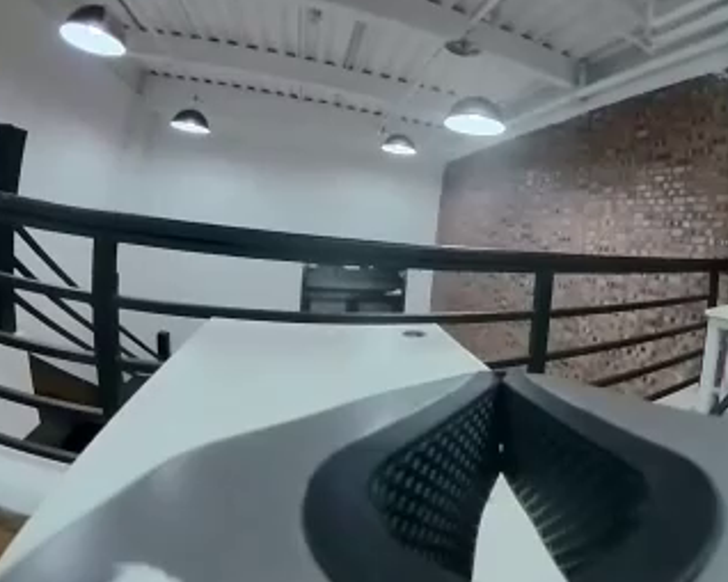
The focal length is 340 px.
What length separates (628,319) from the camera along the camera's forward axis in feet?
7.61

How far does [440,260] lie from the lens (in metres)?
1.08

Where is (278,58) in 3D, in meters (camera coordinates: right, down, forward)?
(-1.328, -2.906, 4.070)

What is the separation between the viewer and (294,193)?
594.9 cm

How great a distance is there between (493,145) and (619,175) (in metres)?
2.51

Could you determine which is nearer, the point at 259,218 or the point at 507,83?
the point at 507,83

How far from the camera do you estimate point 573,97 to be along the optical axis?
2.60m

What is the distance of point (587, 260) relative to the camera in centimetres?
118.7

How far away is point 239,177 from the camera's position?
18.916ft

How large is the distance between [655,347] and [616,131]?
194.5 centimetres

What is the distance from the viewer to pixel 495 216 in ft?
14.54

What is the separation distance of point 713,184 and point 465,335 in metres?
4.10

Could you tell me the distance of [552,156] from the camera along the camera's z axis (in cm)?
318.9

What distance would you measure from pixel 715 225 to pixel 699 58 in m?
1.34

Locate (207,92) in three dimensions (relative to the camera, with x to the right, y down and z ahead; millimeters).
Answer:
(-2847, -3079, 5382)

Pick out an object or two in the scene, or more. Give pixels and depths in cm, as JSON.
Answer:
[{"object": "tabletop", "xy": [223, 399], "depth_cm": 55.2}]

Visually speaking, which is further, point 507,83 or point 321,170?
point 321,170

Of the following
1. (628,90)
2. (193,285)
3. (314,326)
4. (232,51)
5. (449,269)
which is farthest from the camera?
(193,285)
